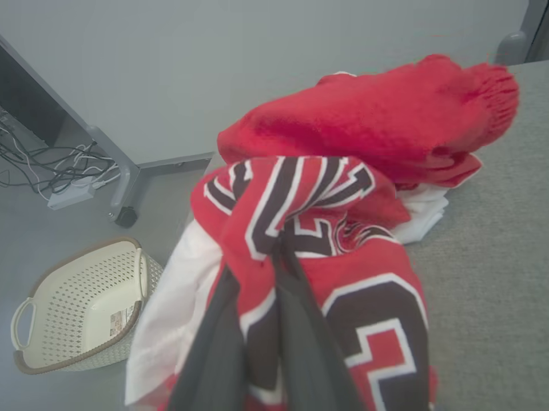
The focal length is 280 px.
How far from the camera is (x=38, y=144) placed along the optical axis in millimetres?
1405

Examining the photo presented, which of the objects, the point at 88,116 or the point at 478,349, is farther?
the point at 88,116

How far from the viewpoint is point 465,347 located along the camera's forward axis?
0.155m

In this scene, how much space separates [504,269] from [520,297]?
0.017 m

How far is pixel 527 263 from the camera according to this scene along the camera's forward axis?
16.8cm

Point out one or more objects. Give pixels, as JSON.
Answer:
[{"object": "garment", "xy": [370, 115]}, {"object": "pale perforated basket", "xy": [73, 309]}]

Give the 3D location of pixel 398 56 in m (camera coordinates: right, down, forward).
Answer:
(0.216, -0.262, 0.489)

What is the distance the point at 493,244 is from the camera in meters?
0.179

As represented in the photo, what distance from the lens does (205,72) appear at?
56.2 cm

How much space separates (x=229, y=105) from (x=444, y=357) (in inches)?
23.80

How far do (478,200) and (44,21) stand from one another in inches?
29.86

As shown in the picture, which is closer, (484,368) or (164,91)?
(484,368)

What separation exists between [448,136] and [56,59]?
78.0 cm

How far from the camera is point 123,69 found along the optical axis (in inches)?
23.11

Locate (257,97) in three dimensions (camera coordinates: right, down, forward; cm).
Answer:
(-3.7, -23.3, 59.8)

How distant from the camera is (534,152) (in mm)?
209

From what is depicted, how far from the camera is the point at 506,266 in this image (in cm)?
17.0

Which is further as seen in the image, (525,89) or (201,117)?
(201,117)
